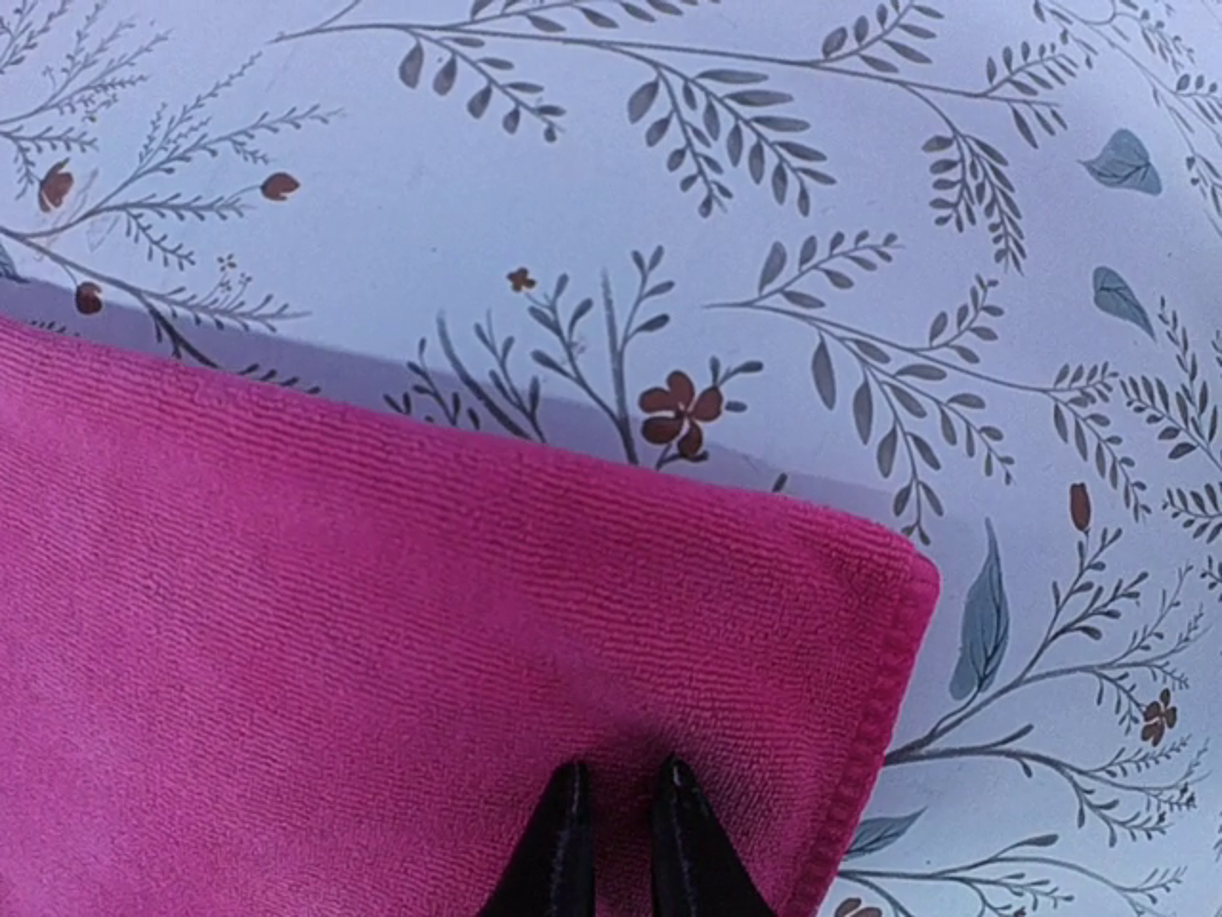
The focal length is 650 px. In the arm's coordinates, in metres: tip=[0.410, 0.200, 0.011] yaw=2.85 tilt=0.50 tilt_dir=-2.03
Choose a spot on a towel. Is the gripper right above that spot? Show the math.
Towel: pixel (384, 652)
Spot straight below the gripper: (620, 775)
Offset right in the image ≈ -0.036 m
Offset up in the image ≈ 0.024 m
Image right, in the arm's axes = (cos(yaw), sin(yaw)) = (cos(2.85), sin(2.85)) = (-0.958, 0.287)
Image up, in the arm's axes = (-sin(yaw), cos(yaw)) = (-0.287, -0.958)
Move = offset right * image right + offset up * image up = -0.036 * (-0.958, 0.287) + 0.024 * (-0.287, -0.958) = (0.028, -0.033) m
Target = tip + move = (0.410, 0.200) + (0.028, -0.033) = (0.438, 0.167) m
Length of the move = sqrt(0.028^2 + (-0.033)^2) = 0.043 m
Lined up (within 0.02 m)? 0.043 >= 0.02, so no
